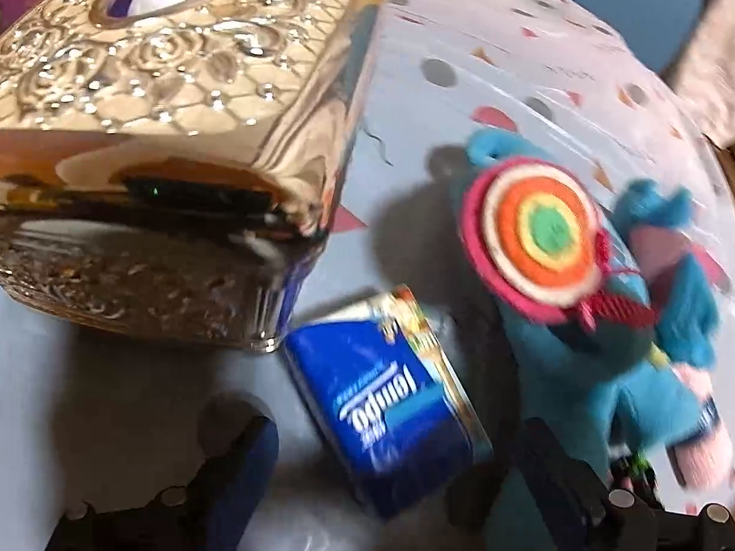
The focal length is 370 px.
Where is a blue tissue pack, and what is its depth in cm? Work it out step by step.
Pixel: (393, 406)
Edges: (322, 434), (452, 364)
Span in the image = sqrt((452 - 322)**2 + (434 - 364)**2) = 148 px
Real span ~ 5.5 cm
Depth = focal length * real span / span in the image = 370 * 5.5 / 148 = 13.8 cm
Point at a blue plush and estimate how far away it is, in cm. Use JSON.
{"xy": [664, 325], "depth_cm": 15.2}
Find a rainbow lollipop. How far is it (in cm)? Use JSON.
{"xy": [538, 237], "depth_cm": 12.9}
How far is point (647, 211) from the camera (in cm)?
18.9
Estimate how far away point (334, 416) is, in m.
0.123
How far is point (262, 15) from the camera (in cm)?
6.3
